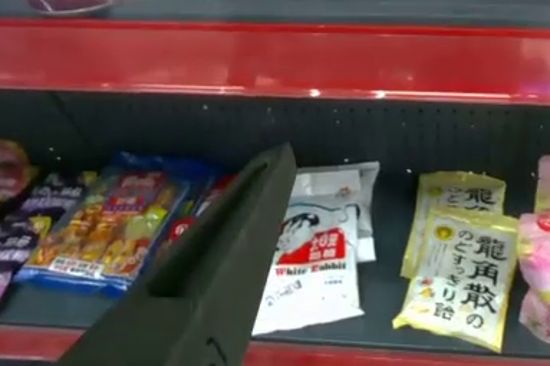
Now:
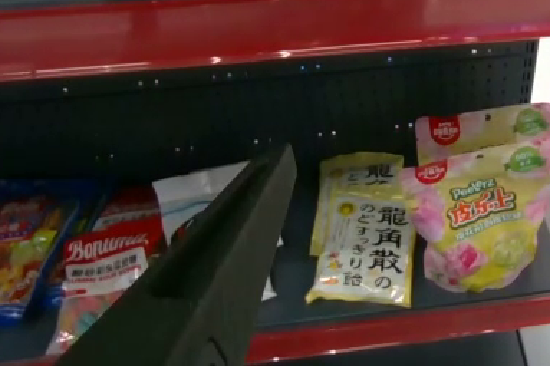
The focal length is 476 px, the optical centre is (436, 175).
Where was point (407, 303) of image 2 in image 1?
[497, 347]
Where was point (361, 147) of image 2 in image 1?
[463, 166]
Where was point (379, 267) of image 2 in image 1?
[473, 303]
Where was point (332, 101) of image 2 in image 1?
[442, 117]
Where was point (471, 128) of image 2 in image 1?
out of view
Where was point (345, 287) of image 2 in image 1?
[435, 319]
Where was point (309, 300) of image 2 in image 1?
[396, 325]
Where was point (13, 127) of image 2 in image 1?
[143, 105]
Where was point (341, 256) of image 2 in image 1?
[434, 284]
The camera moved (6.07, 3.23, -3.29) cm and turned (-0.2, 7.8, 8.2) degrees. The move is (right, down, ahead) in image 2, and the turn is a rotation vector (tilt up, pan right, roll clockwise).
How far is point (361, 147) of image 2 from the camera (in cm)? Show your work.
Same point in image 1: (463, 166)
Lens distortion: small
Corrected for the turn = (463, 166) rotated by (0.2, -7.8, -8.2) degrees = (397, 165)
Disparity in x = 397 - 361 = 36 px
Pixels from centre = 397 - 436 = -39 px
Depth = (focal length × move right - pixels from centre × move ahead) / disparity = (476 × 6.07 - (-39) × (-3.29)) / 36 = (2889.32 - 128.31) / 36 = 2761.01 / 36 = 76.7 cm
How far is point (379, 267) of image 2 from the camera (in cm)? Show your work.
Same point in image 1: (473, 303)
Lens distortion: small
Corrected for the turn = (473, 303) rotated by (0.2, -7.8, -8.2) degrees = (426, 299)
Disparity in x = 426 - 379 = 47 px
Pixels from centre = 426 - 436 = -10 px
Depth = (focal length × move right - pixels from centre × move ahead) / disparity = (476 × 6.07 - (-10) × (-3.29)) / 47 = (2889.32 - 32.9) / 47 = 2856.42 / 47 = 60.8 cm
